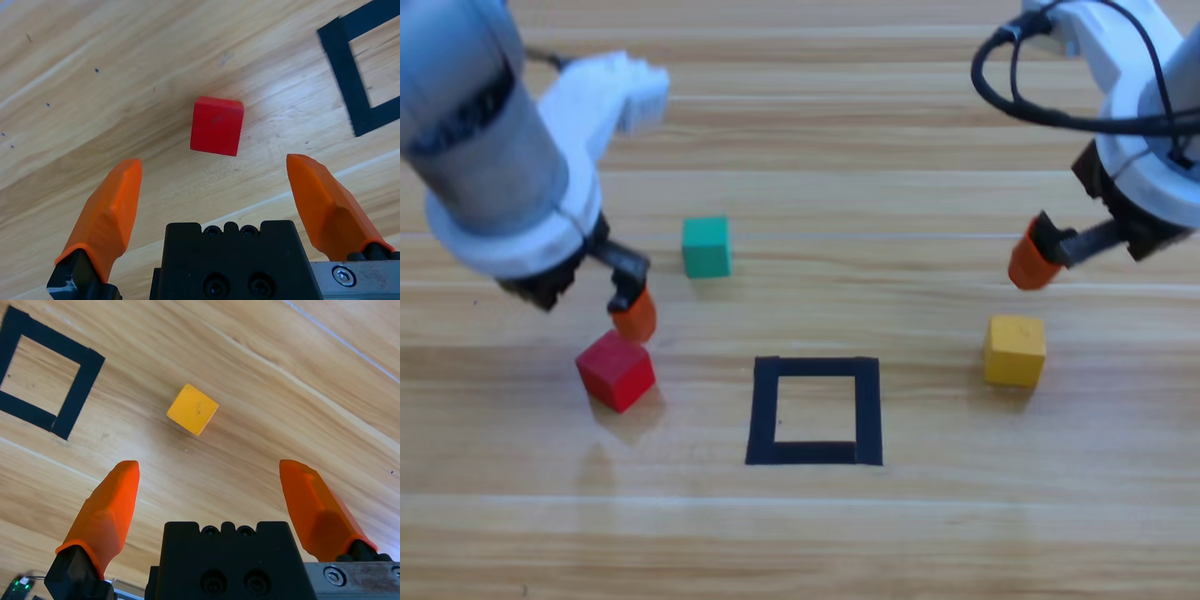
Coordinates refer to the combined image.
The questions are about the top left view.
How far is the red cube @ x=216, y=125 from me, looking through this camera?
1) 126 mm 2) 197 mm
2
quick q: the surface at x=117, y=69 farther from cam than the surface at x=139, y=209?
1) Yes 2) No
2
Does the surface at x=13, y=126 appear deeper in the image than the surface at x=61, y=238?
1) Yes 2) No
2
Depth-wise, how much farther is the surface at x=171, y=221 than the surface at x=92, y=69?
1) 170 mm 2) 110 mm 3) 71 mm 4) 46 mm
4
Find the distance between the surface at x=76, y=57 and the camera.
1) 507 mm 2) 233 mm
2
